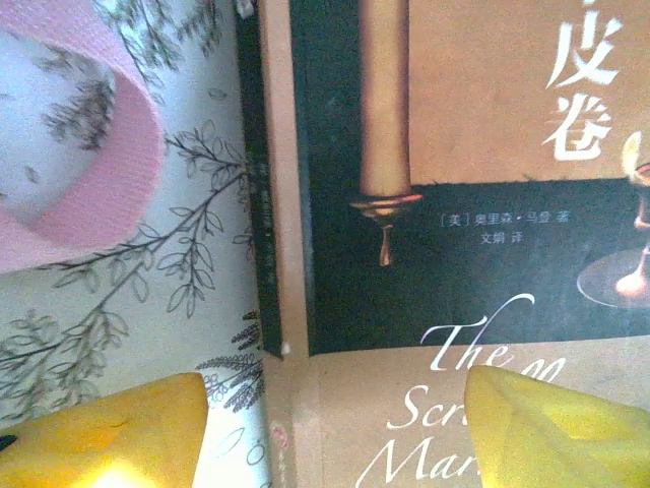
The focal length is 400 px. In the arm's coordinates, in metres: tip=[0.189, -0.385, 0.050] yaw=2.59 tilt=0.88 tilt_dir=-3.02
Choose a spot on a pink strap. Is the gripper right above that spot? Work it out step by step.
Pink strap: pixel (103, 183)
Where the gripper would land: (254, 363)
Error right in the image ≈ -0.043 m
Error up in the image ≈ 0.049 m
Image right, in the arm's axes = (cos(yaw), sin(yaw)) = (cos(2.59), sin(2.59)) = (-0.852, 0.524)
Image up, in the arm's axes = (-sin(yaw), cos(yaw)) = (-0.524, -0.852)
Move = error right × image right + error up × image up = -0.043 × (-0.852, 0.524) + 0.049 × (-0.524, -0.852) = (0.011, -0.064) m
New position = tip + move = (0.189, -0.385) + (0.011, -0.064) = (0.200, -0.449) m
Length of the move = √(0.011² + (-0.064)²) = 0.065 m
Lined up (within 0.02 m)? 0.065 ≥ 0.02, so no
